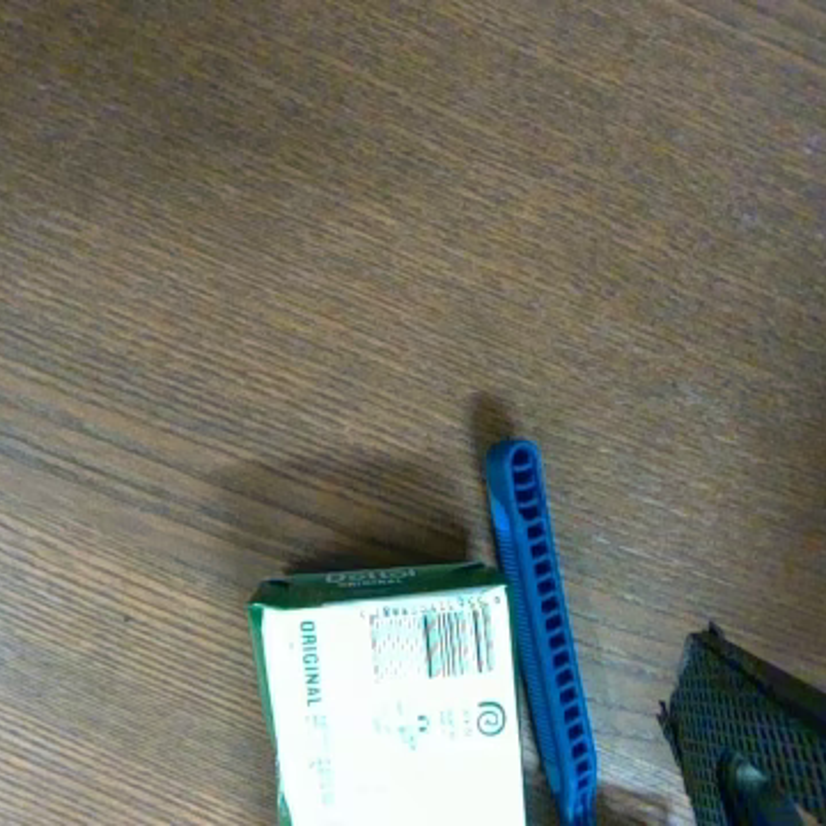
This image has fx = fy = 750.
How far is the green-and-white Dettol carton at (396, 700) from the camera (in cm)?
15.6
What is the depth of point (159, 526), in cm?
18.3
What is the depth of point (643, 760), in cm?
18.4
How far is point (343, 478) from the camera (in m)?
0.183
